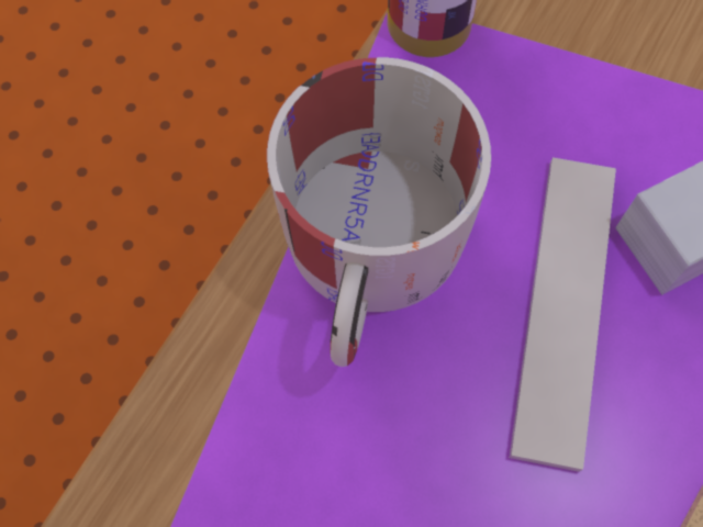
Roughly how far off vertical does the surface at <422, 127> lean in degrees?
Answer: 2°.
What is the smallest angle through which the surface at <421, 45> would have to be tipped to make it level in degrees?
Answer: 90°.
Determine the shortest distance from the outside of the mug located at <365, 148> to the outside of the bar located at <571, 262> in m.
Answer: 0.035 m.
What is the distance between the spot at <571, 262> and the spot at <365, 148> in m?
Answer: 0.114 m.
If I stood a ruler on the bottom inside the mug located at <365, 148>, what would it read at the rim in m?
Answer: 0.073 m.
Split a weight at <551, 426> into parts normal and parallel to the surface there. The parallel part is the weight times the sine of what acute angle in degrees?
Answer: 0°.
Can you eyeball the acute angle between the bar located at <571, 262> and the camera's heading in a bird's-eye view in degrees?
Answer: 13°.
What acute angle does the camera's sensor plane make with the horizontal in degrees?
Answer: 21°.
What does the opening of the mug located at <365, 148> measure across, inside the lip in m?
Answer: 0.084 m.
